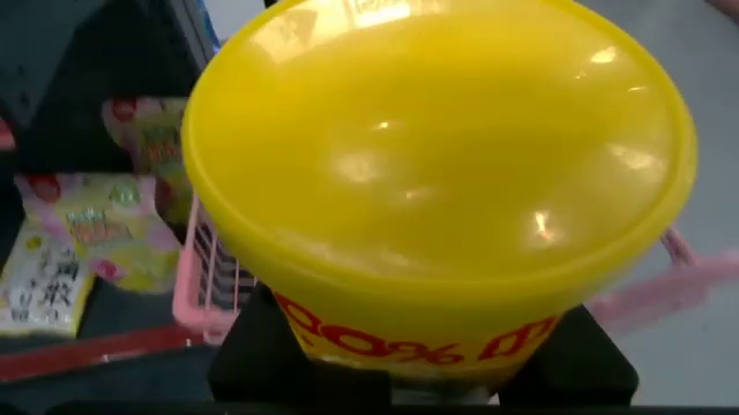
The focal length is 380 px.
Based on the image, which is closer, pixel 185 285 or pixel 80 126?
pixel 185 285

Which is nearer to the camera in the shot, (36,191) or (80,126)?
(36,191)

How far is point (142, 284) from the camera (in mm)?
530

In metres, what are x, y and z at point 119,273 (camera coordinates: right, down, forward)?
(-0.335, 0.089, 0.512)

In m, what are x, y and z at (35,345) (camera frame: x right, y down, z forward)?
(-0.460, 0.191, 0.527)

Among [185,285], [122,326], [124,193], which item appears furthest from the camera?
[122,326]

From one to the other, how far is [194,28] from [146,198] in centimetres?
24.0

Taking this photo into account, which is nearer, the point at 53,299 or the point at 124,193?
the point at 124,193

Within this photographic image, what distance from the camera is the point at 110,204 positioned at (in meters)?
0.456

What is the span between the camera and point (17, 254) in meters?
0.588

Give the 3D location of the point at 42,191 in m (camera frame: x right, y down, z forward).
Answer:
(-0.394, -0.020, 0.459)

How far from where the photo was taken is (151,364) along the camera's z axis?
0.533m

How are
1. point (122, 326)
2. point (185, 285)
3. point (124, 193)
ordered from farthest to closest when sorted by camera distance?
point (122, 326)
point (124, 193)
point (185, 285)

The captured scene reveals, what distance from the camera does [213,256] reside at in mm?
405

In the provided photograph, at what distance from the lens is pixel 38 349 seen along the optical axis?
52.6cm

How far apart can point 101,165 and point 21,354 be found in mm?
295

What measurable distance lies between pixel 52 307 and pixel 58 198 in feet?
0.630

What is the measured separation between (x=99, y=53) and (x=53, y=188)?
0.181m

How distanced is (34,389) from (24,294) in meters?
0.133

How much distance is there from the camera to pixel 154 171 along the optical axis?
56.8cm

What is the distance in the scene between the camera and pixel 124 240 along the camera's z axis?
0.473 metres

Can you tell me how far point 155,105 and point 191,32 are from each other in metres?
0.116

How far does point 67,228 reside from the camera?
469mm
